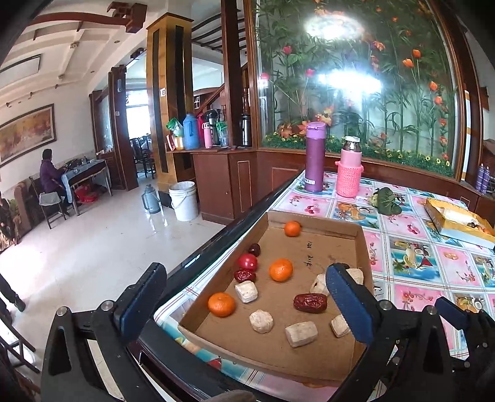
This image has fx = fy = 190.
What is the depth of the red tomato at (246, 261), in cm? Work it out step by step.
Actual span ≈ 3.0 cm
Edges: (238, 259), (257, 264)
Span in the image = sqrt((257 - 238)^2 + (264 - 259)^2) = 20 px
Distance from the camera = focal length * actual span / span in the image = 190 * 3.0 / 20 = 28.5 cm
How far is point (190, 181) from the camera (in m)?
2.061
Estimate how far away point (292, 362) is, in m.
0.154
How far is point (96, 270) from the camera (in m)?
1.248
